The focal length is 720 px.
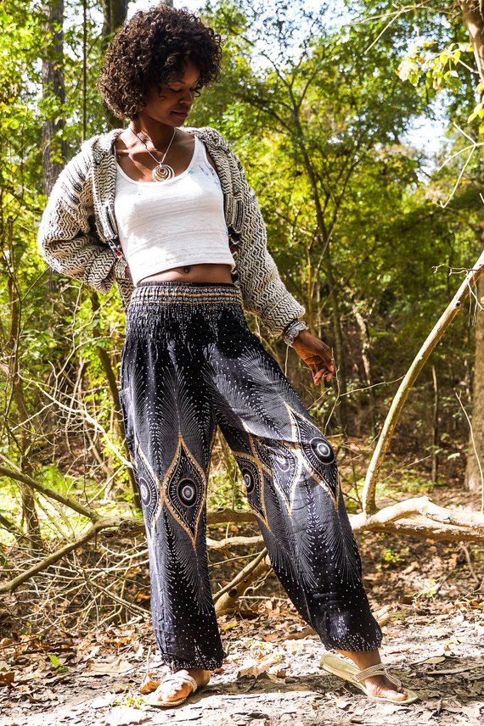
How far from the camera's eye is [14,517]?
5816mm

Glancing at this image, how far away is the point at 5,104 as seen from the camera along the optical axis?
4.94m

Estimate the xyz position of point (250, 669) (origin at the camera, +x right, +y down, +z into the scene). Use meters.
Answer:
(0.03, 1.14, 2.69)

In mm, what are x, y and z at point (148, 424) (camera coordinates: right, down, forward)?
(-316, 207, 2434)

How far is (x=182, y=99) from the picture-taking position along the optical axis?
249 cm

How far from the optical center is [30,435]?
201 inches

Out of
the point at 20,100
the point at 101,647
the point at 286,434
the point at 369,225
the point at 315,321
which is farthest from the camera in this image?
the point at 369,225

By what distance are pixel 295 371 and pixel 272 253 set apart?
6.99 feet

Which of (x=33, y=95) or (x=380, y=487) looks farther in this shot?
(x=380, y=487)

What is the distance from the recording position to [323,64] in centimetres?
886

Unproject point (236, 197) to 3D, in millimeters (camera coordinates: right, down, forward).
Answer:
(-20, -616, 2678)

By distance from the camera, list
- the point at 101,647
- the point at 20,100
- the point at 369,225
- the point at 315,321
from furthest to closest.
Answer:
the point at 369,225
the point at 315,321
the point at 20,100
the point at 101,647

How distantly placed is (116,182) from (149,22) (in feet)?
1.82

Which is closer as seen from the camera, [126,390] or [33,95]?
[126,390]

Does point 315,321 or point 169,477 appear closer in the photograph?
point 169,477

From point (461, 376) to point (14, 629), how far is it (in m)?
8.75

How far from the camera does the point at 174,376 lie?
8.00ft

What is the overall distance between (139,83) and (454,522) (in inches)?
87.0

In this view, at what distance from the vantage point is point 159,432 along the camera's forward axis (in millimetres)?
2418

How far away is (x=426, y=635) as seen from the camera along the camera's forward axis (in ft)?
10.3

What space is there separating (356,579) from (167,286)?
1127 mm

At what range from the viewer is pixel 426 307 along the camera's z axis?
10.7 m

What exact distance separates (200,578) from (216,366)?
2.36 ft
